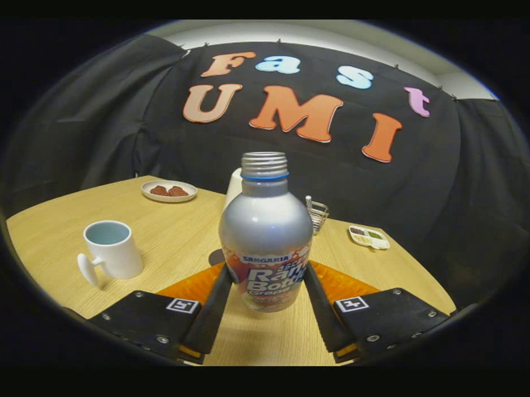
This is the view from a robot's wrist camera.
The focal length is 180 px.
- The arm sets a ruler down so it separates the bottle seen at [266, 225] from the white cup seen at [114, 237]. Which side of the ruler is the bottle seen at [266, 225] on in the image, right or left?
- right
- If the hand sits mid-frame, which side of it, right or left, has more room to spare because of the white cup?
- right
